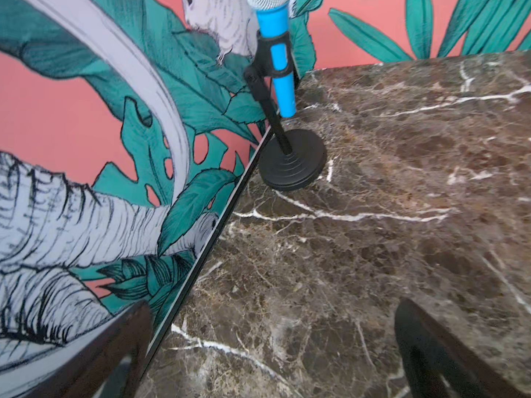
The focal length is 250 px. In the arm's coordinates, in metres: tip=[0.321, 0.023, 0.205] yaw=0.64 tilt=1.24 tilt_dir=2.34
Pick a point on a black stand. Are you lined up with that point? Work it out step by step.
Black stand: pixel (291, 161)
Spot straight below the gripper: (342, 372)
Offset right in the picture ≈ -0.027 m
Offset up in the picture ≈ 0.240 m
Picture right, in the arm's axes = (cos(yaw), sin(yaw)) = (cos(0.64), sin(0.64)) = (0.802, 0.597)
Picture up, in the arm's axes = (-sin(yaw), cos(yaw)) = (-0.597, 0.802)
Move = offset right × picture right + offset up × picture up = -0.027 × (0.802, 0.597) + 0.240 × (-0.597, 0.802) = (-0.165, 0.176) m
New position = tip + move = (0.321, 0.023) + (-0.165, 0.176) = (0.156, 0.199) m
Length of the move = √((-0.165)² + 0.176²) = 0.241 m
Lined up (within 0.02 m)? 0.241 ≥ 0.02, so no
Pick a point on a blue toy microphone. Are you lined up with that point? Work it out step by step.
Blue toy microphone: pixel (274, 53)
Spot straight below the gripper: (342, 372)
Offset right in the picture ≈ -0.001 m
Offset up in the picture ≈ 0.238 m
Picture right, in the arm's axes = (cos(yaw), sin(yaw)) = (cos(0.64), sin(0.64)) = (0.802, 0.597)
Picture up, in the arm's axes = (-sin(yaw), cos(yaw)) = (-0.597, 0.802)
Move = offset right × picture right + offset up × picture up = -0.001 × (0.802, 0.597) + 0.238 × (-0.597, 0.802) = (-0.143, 0.190) m
New position = tip + move = (0.321, 0.023) + (-0.143, 0.190) = (0.178, 0.213) m
Length of the move = √((-0.143)² + 0.190²) = 0.238 m
Lined up (within 0.02 m)? 0.238 ≥ 0.02, so no
